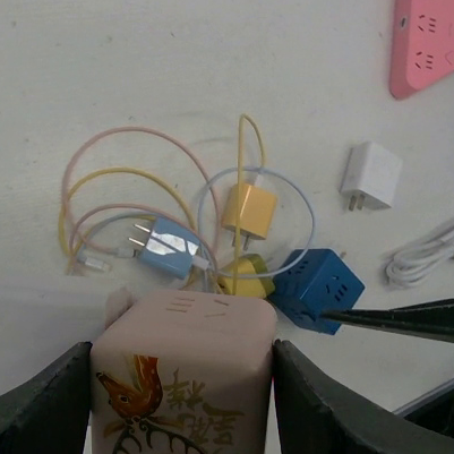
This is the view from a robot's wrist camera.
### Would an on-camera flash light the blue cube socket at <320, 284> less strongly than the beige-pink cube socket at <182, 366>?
yes

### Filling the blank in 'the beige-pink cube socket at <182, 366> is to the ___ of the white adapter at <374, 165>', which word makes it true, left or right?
left

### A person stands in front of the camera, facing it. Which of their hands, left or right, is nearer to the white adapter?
left

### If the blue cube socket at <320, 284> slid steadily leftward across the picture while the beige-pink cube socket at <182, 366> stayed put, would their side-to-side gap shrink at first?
yes

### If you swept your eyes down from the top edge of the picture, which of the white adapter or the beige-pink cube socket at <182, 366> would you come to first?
the white adapter

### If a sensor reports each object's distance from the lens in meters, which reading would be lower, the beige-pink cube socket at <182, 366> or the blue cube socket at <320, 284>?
the beige-pink cube socket

